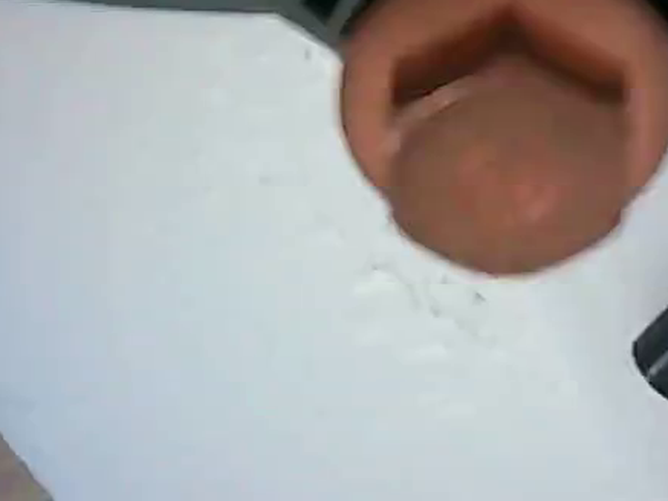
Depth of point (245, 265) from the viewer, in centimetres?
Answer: 24.7
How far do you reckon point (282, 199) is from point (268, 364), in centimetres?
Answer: 5.9
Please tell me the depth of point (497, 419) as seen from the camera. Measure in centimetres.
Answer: 25.4
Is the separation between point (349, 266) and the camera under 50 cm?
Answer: yes
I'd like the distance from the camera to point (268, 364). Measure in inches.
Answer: 9.5
